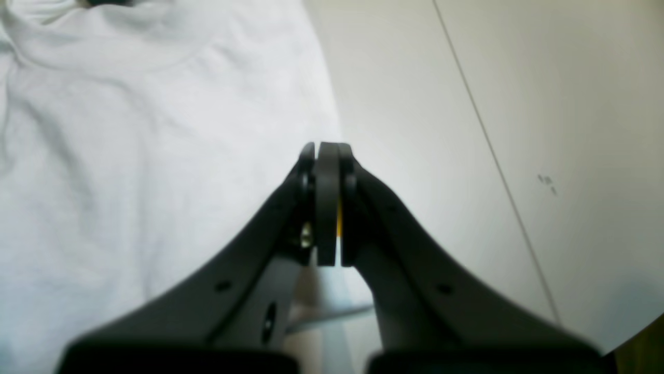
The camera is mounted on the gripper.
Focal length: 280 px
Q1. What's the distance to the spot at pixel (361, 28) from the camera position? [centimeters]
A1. I'd say 22.4 centimeters.

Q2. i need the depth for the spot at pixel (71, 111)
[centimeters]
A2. It's 16.9 centimeters away.

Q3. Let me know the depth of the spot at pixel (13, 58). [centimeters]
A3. Approximately 17.1 centimeters.

